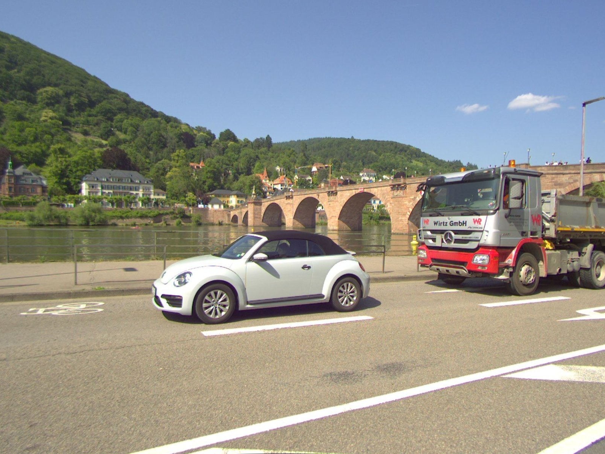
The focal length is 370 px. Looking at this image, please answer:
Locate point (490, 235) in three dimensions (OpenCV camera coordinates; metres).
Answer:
(4.42, 0.20, 8.97)

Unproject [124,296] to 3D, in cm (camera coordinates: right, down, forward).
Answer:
(-377, 142, 772)

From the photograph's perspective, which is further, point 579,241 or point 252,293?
point 579,241

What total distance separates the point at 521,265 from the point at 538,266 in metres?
0.79

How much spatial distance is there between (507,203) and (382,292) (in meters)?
3.53

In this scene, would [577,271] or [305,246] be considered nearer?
[305,246]

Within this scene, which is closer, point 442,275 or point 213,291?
point 213,291

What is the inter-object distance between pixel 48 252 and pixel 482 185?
13.8 m

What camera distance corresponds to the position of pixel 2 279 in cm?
836

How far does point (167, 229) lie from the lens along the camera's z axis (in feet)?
44.6

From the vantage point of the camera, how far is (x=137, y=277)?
9236mm

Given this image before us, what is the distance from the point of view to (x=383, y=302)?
25.6 ft

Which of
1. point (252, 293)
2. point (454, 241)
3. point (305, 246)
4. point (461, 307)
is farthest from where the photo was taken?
point (454, 241)

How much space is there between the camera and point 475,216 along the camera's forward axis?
9259 mm

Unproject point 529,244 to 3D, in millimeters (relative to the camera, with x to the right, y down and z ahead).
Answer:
(5949, 441, 10074)

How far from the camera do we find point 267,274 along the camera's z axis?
251 inches

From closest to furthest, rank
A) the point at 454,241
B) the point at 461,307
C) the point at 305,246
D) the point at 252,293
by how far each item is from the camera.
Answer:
the point at 252,293, the point at 461,307, the point at 305,246, the point at 454,241

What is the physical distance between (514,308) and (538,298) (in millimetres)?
1757

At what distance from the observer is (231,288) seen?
236 inches

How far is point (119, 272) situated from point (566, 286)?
12.4m

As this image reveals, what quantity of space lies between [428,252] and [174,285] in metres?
7.20

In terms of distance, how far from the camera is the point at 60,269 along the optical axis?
10.1m

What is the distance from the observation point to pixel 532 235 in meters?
9.66
